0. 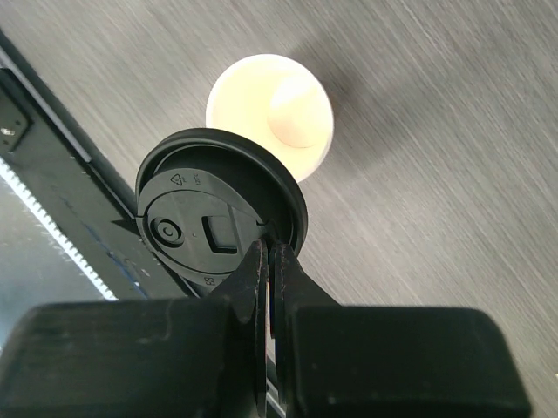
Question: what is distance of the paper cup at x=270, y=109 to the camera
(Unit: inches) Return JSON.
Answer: {"result_in": 12.3}

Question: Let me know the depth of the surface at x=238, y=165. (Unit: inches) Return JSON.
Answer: {"result_in": 5.7}

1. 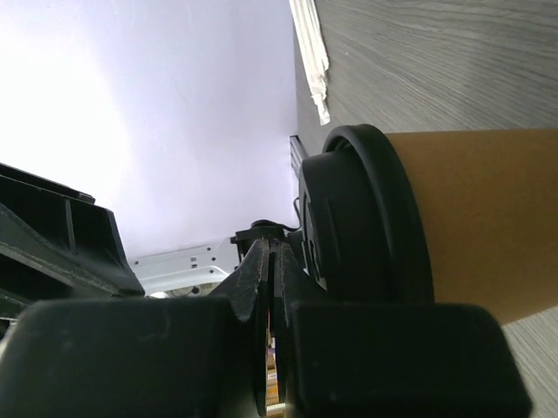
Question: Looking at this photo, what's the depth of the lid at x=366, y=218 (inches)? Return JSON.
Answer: {"result_in": 3.6}

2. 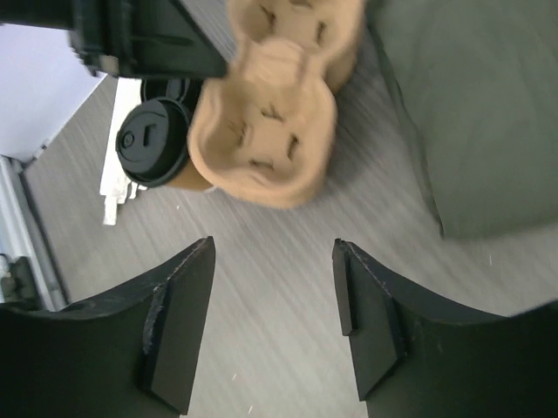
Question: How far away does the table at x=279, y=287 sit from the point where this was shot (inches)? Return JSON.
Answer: {"result_in": 13.7}

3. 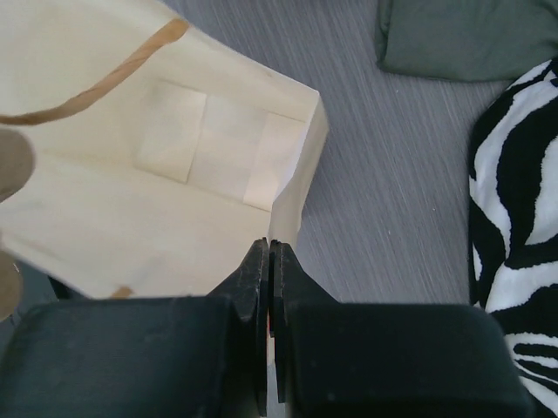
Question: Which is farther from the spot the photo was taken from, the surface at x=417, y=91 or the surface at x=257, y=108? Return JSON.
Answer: {"result": "surface at x=417, y=91"}

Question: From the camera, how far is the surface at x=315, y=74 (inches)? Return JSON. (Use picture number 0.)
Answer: {"result_in": 11.5}

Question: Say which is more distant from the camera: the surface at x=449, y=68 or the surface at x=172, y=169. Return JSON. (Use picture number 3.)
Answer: {"result": "surface at x=449, y=68"}

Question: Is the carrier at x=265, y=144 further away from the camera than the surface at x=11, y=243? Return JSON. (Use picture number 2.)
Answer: {"result": false}

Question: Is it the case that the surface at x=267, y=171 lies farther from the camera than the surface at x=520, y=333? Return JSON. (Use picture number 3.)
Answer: {"result": false}

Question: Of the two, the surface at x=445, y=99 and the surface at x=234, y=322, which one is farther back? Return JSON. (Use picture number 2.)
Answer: {"result": "surface at x=234, y=322"}

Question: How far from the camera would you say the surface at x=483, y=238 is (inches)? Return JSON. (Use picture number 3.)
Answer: {"result_in": 16.0}

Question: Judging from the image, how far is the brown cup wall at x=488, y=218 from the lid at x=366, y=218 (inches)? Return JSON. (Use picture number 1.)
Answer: {"result_in": 1.4}

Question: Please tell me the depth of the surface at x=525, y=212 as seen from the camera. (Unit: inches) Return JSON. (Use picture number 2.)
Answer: {"result_in": 9.9}

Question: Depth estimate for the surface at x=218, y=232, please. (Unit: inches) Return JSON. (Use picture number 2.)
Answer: {"result_in": 15.3}

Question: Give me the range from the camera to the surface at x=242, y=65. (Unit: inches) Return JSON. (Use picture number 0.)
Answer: {"result_in": 8.5}

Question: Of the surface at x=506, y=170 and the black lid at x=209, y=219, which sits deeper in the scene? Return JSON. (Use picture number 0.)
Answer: {"result": "surface at x=506, y=170"}

